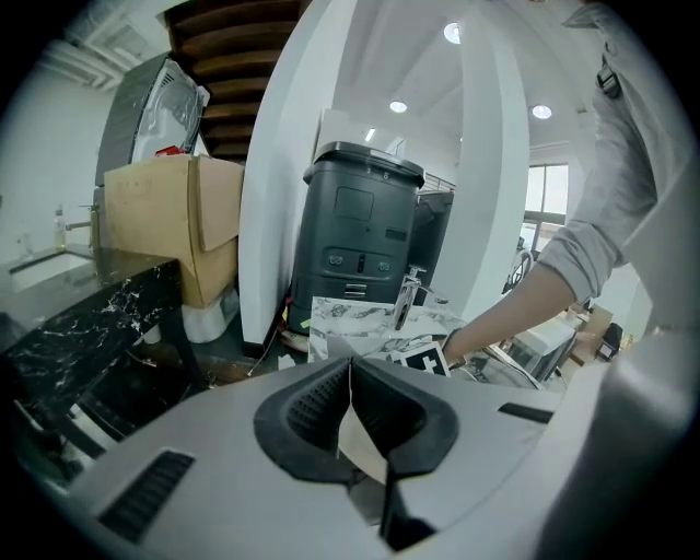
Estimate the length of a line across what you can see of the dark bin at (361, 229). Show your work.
True size ≈ 54.6 cm
Edge pixels: (300, 234), (410, 247)
Size in pixels = sqrt((410 - 300)^2 + (247 - 234)^2) = 111 px
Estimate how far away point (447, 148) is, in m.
4.102
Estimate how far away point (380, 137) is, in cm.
396.7
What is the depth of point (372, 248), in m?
0.758
